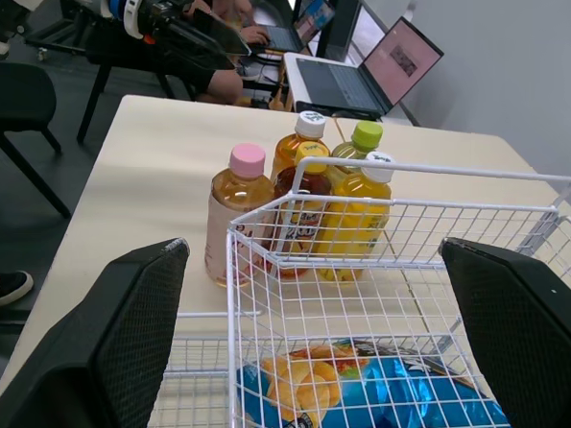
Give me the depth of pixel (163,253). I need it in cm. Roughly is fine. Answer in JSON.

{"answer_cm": 8}

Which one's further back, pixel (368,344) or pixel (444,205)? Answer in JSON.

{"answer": "pixel (368,344)"}

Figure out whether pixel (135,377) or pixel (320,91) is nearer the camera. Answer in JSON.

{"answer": "pixel (135,377)"}

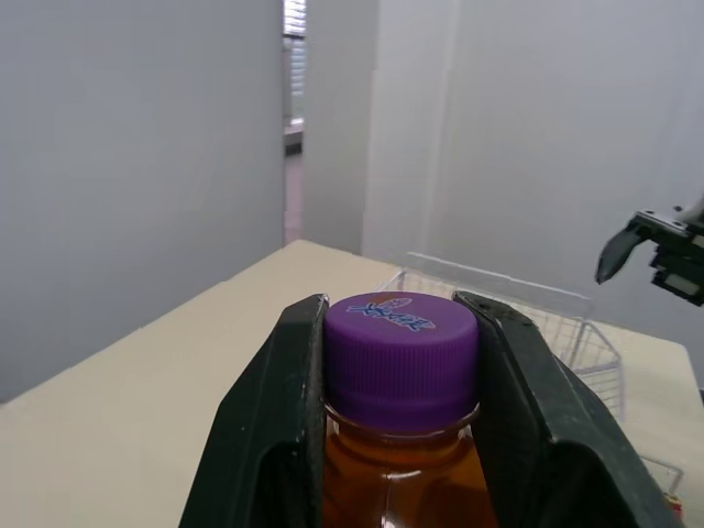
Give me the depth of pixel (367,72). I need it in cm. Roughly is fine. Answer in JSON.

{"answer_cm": 87}

